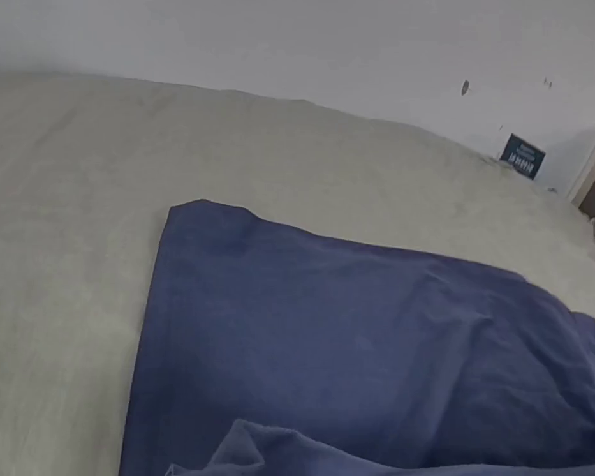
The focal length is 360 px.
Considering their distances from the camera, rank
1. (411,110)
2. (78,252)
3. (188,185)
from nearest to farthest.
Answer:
(78,252) → (188,185) → (411,110)

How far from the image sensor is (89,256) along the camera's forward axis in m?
0.27

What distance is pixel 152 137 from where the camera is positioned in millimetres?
489

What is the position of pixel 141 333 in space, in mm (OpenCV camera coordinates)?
(-106, 63, 225)

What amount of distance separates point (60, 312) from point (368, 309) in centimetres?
25.3

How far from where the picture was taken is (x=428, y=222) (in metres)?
0.51

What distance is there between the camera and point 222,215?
0.33 meters

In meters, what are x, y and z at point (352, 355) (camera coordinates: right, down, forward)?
(0.045, 0.089, 0.270)

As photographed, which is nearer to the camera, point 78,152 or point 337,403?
point 337,403

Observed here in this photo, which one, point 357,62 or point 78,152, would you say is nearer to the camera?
point 78,152

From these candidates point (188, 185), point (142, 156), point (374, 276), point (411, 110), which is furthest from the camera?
point (411, 110)

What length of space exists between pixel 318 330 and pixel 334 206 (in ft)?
0.68

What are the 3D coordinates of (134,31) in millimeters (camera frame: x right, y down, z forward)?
(-366, -548, 776)

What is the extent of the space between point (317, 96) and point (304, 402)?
0.86m

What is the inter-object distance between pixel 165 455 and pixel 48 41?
1.04 meters

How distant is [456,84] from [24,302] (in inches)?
43.44

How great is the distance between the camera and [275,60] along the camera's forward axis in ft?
2.87

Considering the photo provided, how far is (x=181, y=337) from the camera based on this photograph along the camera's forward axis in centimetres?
23.3

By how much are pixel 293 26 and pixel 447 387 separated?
0.86 m

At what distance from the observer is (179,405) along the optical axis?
19.4cm

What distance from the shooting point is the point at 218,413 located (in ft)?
0.65

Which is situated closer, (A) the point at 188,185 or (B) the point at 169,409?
(B) the point at 169,409

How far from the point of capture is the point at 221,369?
0.22m
